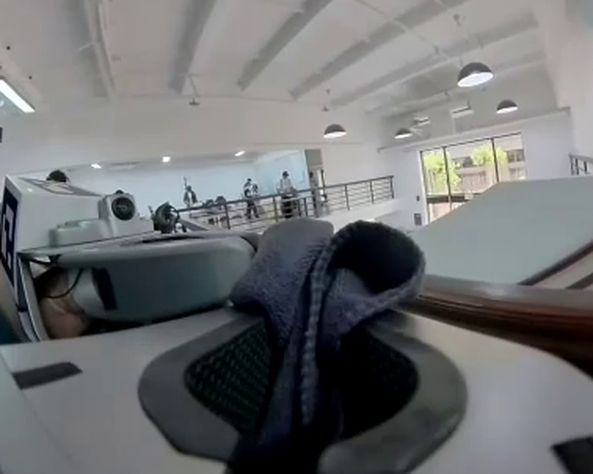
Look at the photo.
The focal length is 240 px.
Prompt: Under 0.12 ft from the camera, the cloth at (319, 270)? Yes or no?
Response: No.

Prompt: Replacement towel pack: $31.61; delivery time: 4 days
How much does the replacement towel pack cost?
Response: $31.61

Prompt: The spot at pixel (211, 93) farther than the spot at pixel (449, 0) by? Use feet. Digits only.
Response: 7.7

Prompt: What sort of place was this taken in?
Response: A large, high-ceilinged indoor room with white walls

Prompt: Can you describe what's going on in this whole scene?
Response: A dark bluish-grey cloth is bunched up in front of the camera, above a dark, rounded frame with a mesh-like centre. Behind it are pale equipment and a large white room with hanging dome lamps. A few people stand near a railing in the background, and greenery shows through a big window.

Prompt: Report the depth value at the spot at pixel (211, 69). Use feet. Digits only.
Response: 12.0

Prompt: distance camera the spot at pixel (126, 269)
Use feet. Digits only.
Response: 0.3

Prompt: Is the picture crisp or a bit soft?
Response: A bit soft and blurry

